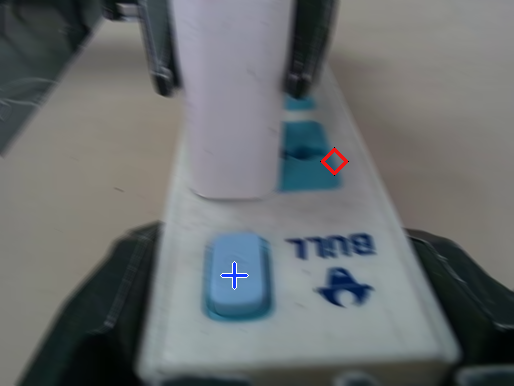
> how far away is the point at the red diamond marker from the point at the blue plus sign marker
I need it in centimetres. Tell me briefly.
The distance is about 4.8 cm.
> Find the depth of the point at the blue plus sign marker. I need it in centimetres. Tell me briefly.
6.8 cm.
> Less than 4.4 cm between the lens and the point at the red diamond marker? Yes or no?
No
